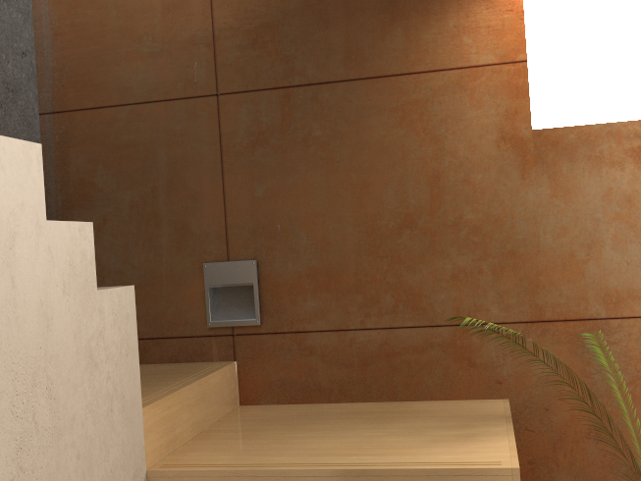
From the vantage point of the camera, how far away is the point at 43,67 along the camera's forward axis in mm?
3641

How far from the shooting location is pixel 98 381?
224cm

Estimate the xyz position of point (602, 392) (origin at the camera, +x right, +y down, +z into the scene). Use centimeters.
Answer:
(103, 56, 324)

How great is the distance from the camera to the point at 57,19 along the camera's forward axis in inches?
143

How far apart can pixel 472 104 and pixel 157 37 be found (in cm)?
130

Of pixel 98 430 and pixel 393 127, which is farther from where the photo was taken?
pixel 393 127

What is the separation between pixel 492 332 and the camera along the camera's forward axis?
2979 millimetres

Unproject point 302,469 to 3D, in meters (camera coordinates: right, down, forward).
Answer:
(-0.05, 0.64, 2.42)

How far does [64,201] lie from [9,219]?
1.82 metres

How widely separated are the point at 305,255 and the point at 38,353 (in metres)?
1.61

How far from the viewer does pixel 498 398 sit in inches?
130

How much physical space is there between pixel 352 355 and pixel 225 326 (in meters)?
0.52

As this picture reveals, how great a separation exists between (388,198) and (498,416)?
0.92 metres

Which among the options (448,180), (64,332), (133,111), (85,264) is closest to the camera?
(64,332)

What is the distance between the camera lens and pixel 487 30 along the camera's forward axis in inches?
130

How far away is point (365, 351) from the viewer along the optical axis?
340 cm

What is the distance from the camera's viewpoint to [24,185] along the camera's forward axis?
76.0 inches

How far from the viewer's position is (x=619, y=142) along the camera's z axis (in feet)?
10.6

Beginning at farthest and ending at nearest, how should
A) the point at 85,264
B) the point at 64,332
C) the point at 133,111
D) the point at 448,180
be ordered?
1. the point at 133,111
2. the point at 448,180
3. the point at 85,264
4. the point at 64,332

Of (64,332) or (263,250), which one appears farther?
(263,250)

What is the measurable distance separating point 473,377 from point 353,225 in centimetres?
74

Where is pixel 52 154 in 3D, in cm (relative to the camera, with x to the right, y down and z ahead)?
(-113, -36, 363)
